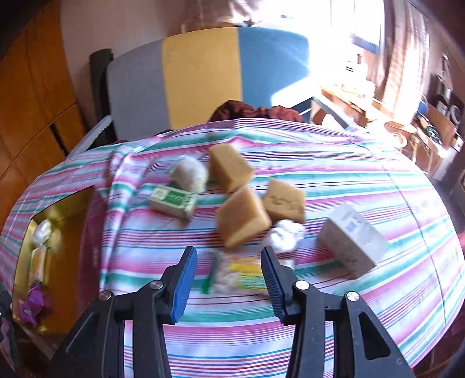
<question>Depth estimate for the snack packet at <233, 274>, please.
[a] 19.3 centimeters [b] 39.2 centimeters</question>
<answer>a</answer>
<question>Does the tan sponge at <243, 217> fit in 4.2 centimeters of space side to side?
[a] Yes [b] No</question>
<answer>b</answer>
